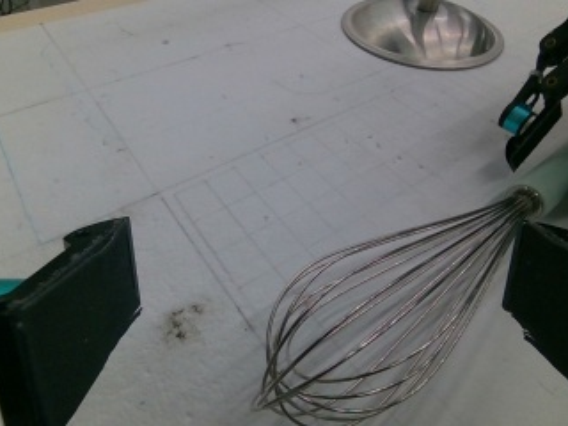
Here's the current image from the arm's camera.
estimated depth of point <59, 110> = 10.4in.
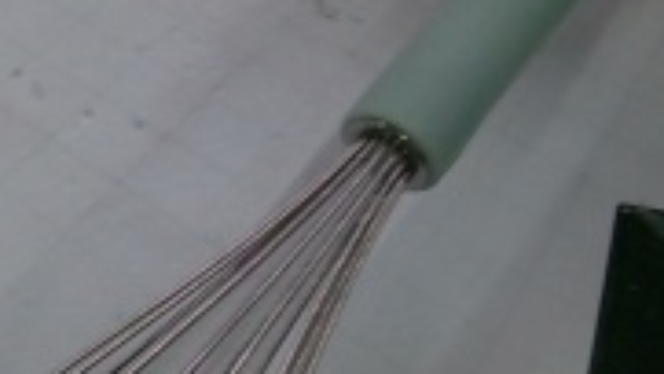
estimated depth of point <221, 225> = 7.8in.
